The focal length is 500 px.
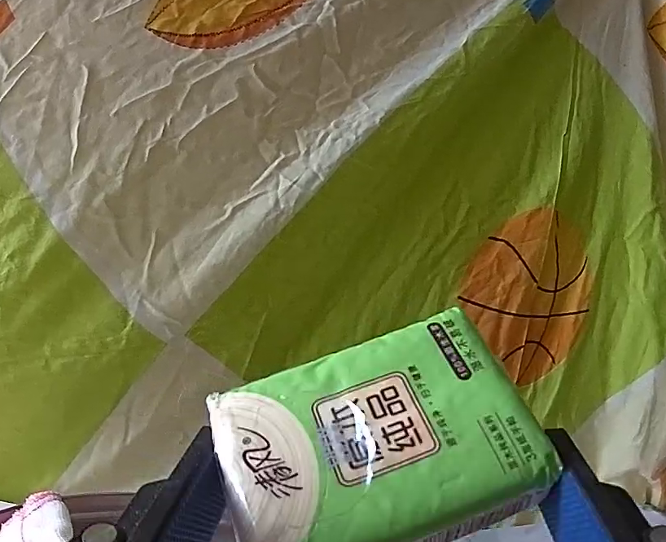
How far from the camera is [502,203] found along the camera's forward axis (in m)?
0.421

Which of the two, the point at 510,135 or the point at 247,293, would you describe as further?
the point at 510,135

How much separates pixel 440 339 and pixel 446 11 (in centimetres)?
38.9

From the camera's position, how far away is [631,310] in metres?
0.418

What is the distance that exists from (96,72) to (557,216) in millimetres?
415

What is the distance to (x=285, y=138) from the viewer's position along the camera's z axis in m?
0.383

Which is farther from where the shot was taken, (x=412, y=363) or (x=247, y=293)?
(x=247, y=293)

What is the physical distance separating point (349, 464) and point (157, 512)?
39 mm

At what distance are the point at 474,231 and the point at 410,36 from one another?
180 mm

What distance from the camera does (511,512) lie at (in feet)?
0.304

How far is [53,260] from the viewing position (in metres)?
0.346

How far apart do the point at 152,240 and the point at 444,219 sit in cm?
23.9

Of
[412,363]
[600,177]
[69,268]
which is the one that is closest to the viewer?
[412,363]

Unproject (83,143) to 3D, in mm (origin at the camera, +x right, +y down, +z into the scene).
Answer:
(-197, -101, 349)

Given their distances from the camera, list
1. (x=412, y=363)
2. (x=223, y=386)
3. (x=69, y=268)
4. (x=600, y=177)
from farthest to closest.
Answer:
1. (x=600, y=177)
2. (x=223, y=386)
3. (x=69, y=268)
4. (x=412, y=363)

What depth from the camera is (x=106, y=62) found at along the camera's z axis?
0.351 meters

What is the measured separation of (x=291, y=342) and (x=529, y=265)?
0.709ft

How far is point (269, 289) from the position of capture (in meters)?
0.389

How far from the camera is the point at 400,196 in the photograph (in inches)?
16.00

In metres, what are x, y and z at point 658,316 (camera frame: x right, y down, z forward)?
(0.310, 0.040, 0.405)

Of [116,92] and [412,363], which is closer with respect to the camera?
[412,363]

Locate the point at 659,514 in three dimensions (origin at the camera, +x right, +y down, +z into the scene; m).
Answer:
(0.342, 0.256, 0.401)

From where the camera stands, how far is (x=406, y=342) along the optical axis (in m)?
0.113
